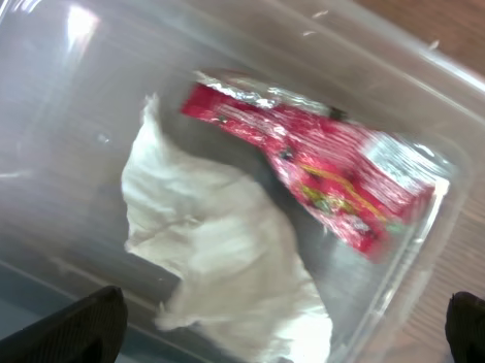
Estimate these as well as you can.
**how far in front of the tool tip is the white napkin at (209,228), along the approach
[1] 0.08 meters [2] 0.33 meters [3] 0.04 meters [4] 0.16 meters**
[1]

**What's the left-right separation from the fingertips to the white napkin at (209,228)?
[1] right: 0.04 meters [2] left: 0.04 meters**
[2]

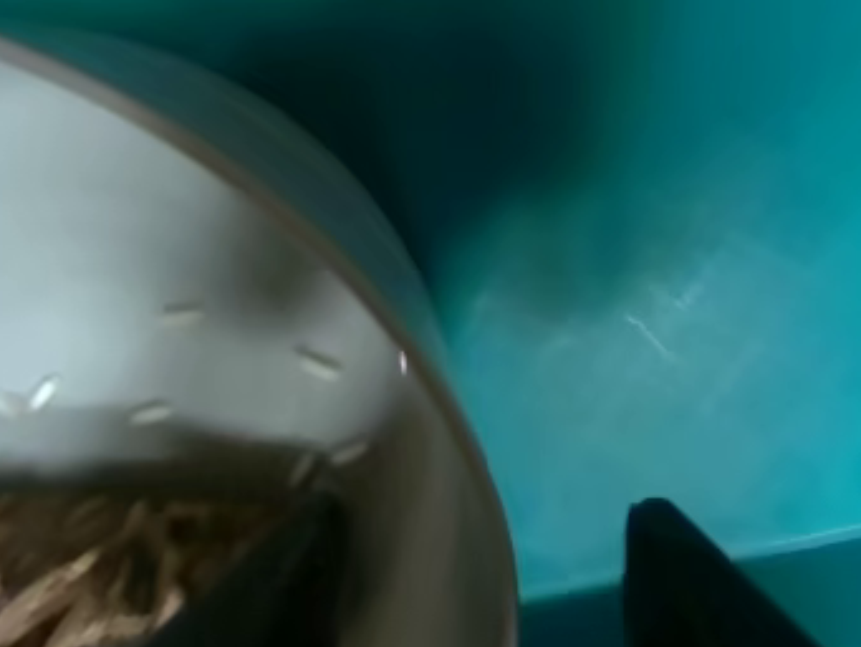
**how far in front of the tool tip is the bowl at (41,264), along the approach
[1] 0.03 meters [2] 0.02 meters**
[1]

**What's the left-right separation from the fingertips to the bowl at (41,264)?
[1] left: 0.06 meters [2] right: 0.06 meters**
[1]

